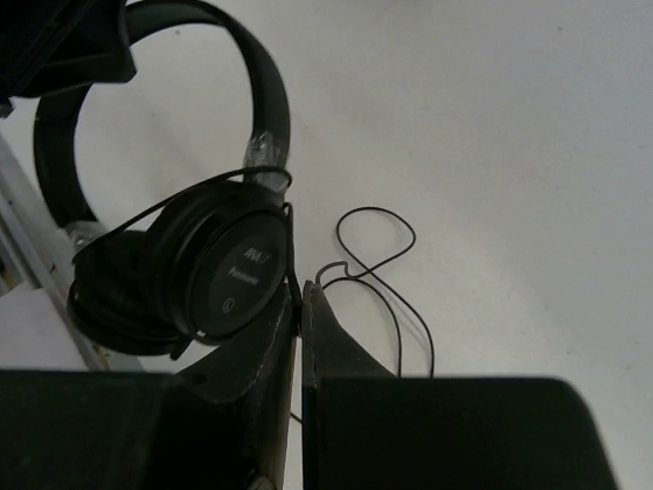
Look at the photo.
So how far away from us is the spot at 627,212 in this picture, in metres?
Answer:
0.416 metres
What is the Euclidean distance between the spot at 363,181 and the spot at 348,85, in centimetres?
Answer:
10.9 centimetres
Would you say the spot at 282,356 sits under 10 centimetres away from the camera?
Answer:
Yes
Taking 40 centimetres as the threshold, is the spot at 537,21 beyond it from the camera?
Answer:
Yes
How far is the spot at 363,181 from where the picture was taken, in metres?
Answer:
0.429 metres
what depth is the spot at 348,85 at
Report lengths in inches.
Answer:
18.3 inches
